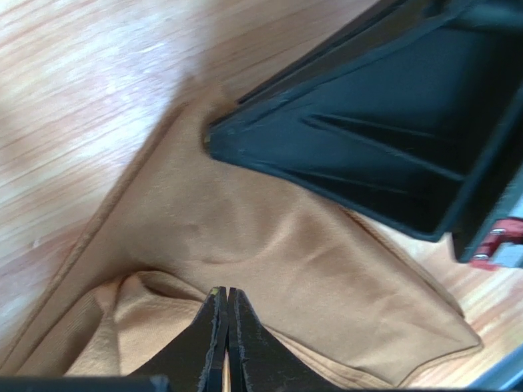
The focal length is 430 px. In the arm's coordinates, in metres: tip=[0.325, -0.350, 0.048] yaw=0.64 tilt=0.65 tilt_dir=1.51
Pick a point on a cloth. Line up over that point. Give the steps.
Cloth: pixel (201, 225)
Where the gripper would land: (188, 257)
Offset right in the image ≈ 0.005 m
Offset up in the image ≈ 0.014 m
Image right, in the arm's axes = (cos(yaw), sin(yaw)) = (cos(0.64), sin(0.64)) = (0.802, 0.597)
Image up, in the arm's axes = (-sin(yaw), cos(yaw)) = (-0.597, 0.802)
Move = offset right · image right + offset up · image up = 0.005 · (0.802, 0.597) + 0.014 · (-0.597, 0.802) = (-0.004, 0.014) m
Goal = tip + move = (0.325, -0.350) + (-0.004, 0.014) = (0.321, -0.336) m
Distance to move = √((-0.004)² + 0.014²) = 0.015 m
Lined up already (within 0.02 m)? 0.015 < 0.02, so yes
